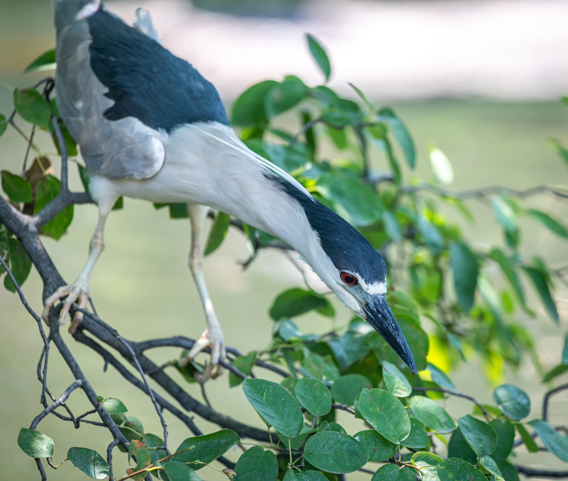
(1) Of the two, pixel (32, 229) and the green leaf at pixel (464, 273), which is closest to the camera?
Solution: The closer one is pixel (32, 229).
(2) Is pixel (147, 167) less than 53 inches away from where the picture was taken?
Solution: yep
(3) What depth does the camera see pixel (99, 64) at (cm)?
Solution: 60.1 centimetres, roughly.
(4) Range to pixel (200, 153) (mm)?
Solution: Looks like 565 millimetres.
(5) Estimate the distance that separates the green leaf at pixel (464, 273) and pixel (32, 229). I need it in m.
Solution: roughly 0.364 metres
